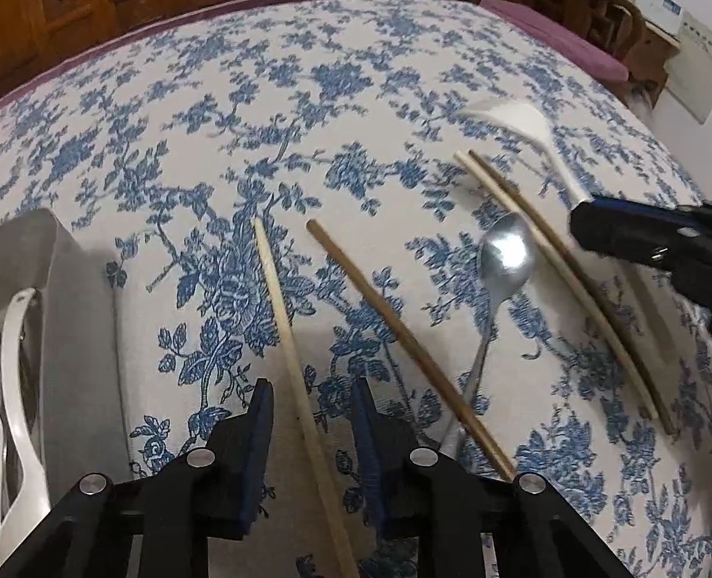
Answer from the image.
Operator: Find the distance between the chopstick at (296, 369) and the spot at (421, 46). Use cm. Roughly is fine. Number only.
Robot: 35
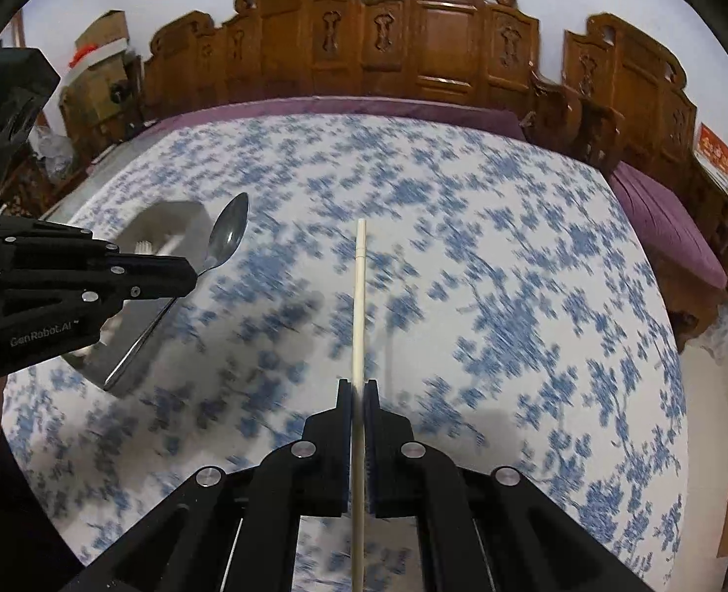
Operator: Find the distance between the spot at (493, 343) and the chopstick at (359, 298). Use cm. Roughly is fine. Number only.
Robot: 14
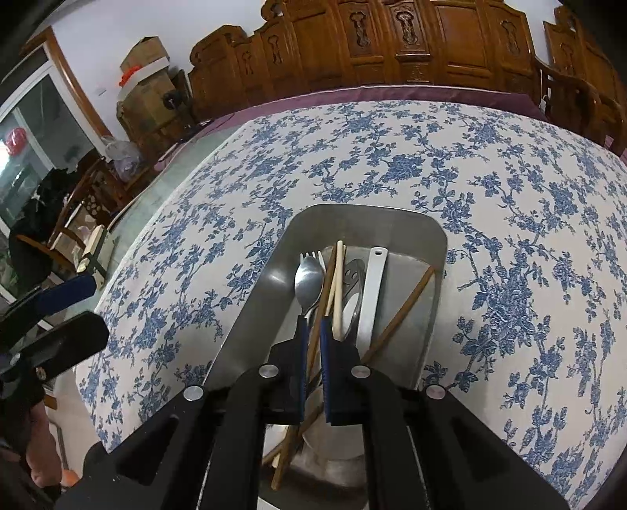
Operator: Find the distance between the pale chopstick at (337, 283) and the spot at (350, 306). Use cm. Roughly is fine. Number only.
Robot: 2
